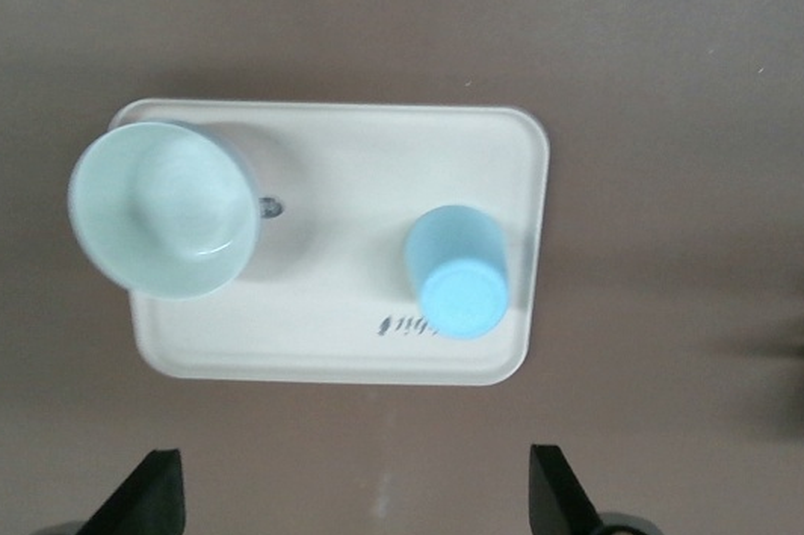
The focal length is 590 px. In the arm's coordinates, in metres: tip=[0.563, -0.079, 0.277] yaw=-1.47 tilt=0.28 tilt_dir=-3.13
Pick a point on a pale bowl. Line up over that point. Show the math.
Pale bowl: pixel (160, 209)
Where the gripper would land: (390, 185)
Offset right in the image ≈ -0.160 m
Offset up in the image ≈ -0.009 m
Image right, in the arm's axes = (cos(yaw), sin(yaw)) = (cos(-1.47), sin(-1.47)) = (0.101, -0.995)
Image up, in the arm's axes = (-sin(yaw), cos(yaw)) = (0.995, 0.101)
Move = offset right · image right + offset up · image up = -0.160 · (0.101, -0.995) + (-0.009) · (0.995, 0.101) = (-0.025, 0.158) m
Target = tip + move = (0.563, -0.079) + (-0.025, 0.158) = (0.538, 0.079) m
Distance to move = √((-0.025)² + 0.158²) = 0.160 m
Lined up before the move (within 0.02 m)? 0.160 ≥ 0.02, so no
